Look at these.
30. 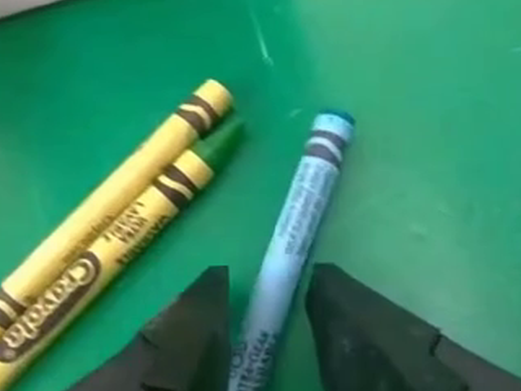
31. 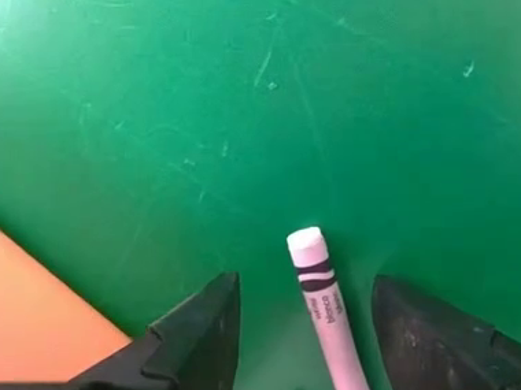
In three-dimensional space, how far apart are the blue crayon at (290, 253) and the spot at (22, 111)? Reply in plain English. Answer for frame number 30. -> The actual distance between the blue crayon at (290, 253) and the spot at (22, 111) is close to 7.7 cm.
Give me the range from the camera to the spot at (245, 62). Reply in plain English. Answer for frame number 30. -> Measured from the camera, the spot at (245, 62) is 12.5 cm away.
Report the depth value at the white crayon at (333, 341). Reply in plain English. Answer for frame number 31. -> From the lens, the white crayon at (333, 341) is about 10.3 cm away.
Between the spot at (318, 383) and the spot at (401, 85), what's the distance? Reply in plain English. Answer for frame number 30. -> As the crow flies, the spot at (318, 383) to the spot at (401, 85) is 6.5 cm.
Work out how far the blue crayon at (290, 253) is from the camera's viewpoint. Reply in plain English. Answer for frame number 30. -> The blue crayon at (290, 253) lies at roughly 10.5 cm from the camera.
